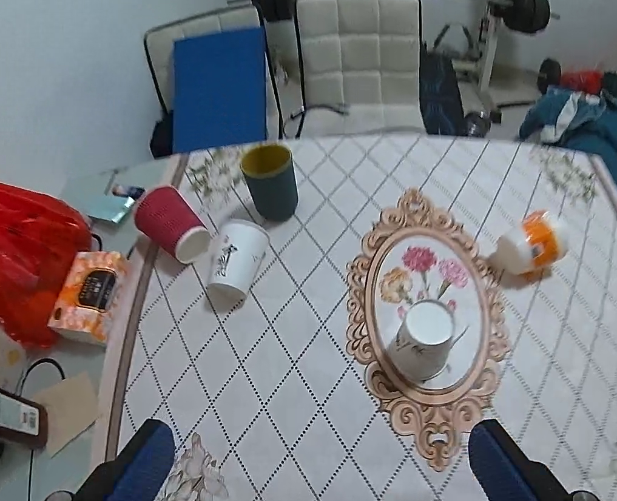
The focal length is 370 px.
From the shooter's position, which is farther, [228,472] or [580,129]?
[580,129]

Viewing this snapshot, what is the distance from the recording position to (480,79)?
1972 millimetres

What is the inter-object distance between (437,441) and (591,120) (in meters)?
1.665

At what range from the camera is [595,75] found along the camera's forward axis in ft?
5.589

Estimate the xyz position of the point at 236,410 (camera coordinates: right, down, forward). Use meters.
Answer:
(-0.087, 0.187, 0.406)

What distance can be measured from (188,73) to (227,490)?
44.92 inches

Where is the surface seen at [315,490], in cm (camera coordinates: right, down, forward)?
(0.7, 25.7, 34.2)

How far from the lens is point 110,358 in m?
0.463

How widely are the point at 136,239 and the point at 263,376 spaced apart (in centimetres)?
34.2

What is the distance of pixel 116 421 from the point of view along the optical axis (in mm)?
410

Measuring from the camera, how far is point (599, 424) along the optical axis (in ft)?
1.083

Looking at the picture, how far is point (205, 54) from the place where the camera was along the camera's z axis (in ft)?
3.428

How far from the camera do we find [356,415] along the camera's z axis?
1.274 ft

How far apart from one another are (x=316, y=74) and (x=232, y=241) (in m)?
0.932

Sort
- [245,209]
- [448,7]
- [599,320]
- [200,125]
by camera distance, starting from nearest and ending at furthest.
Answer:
[599,320] < [245,209] < [200,125] < [448,7]

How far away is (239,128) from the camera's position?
1.075 metres

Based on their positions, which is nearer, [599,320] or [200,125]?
[599,320]

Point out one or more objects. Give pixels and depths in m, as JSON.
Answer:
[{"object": "white paper cup", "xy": [424, 339], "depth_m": 0.347}, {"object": "patterned counter", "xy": [293, 388], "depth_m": 0.415}]
